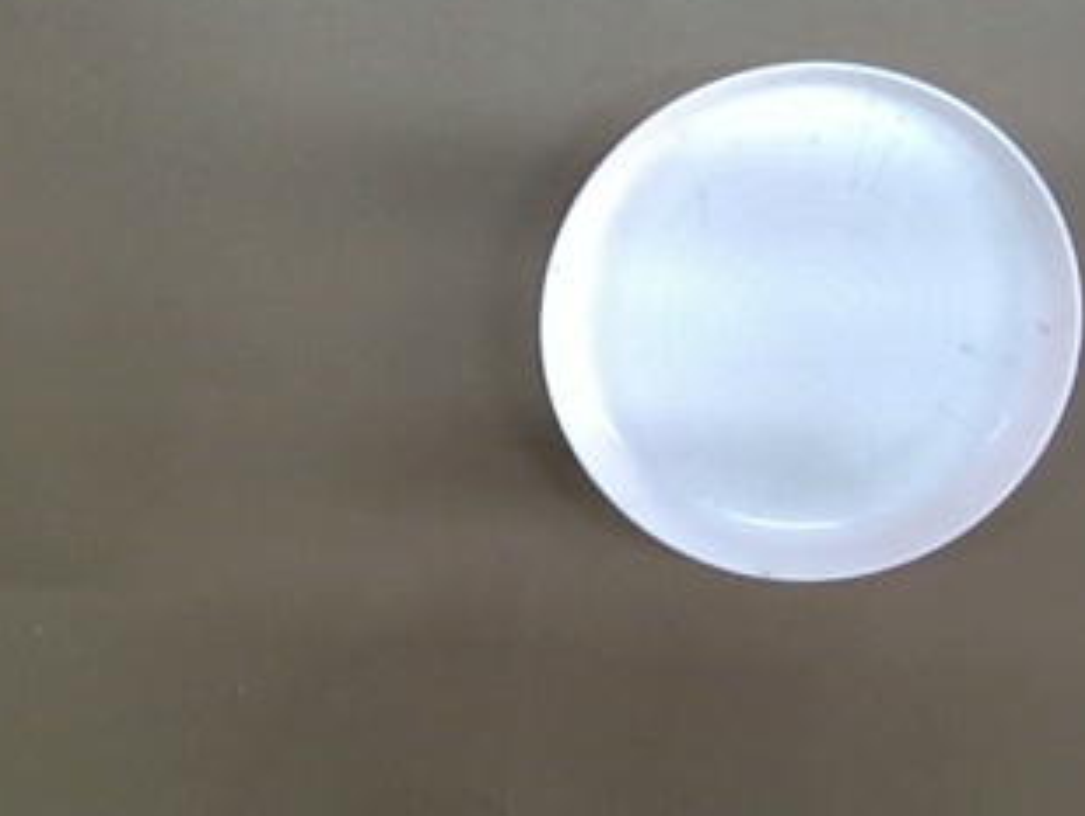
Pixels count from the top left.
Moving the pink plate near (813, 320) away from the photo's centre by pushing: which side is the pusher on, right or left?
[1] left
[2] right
[1]
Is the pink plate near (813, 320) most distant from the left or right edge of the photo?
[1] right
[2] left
[2]
